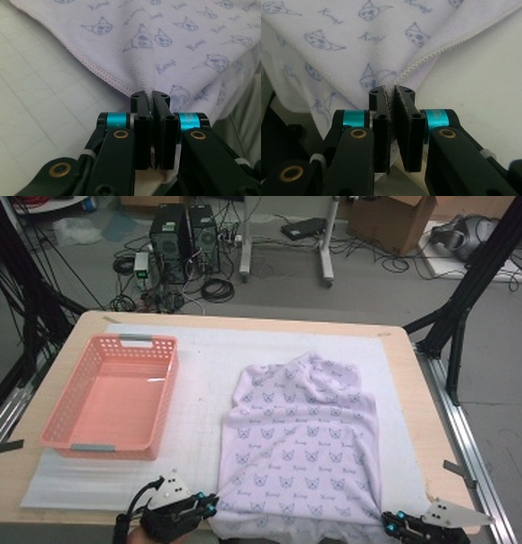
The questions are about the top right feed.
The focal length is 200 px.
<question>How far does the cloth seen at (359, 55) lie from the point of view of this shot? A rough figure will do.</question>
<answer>Looks like 0.12 metres.</answer>
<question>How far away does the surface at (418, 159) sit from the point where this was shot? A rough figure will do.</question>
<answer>Somewhere near 0.08 metres.</answer>
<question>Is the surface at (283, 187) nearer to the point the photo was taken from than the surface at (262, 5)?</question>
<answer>Yep.</answer>
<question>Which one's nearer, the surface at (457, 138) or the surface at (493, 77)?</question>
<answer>The surface at (457, 138), it seems.</answer>
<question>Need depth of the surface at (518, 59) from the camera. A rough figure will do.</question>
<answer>It's about 0.14 metres away.</answer>
